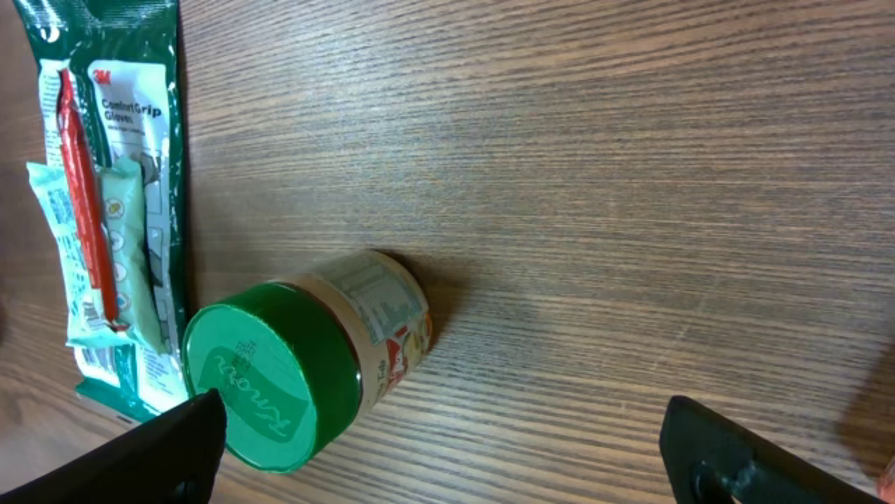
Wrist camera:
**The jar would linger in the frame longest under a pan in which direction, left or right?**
left

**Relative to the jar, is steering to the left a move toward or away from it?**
toward

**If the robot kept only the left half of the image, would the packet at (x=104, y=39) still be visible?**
yes

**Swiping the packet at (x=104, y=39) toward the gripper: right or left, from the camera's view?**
right

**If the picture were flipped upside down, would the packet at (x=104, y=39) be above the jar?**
no

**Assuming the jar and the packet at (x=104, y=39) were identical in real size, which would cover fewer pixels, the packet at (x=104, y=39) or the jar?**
the packet

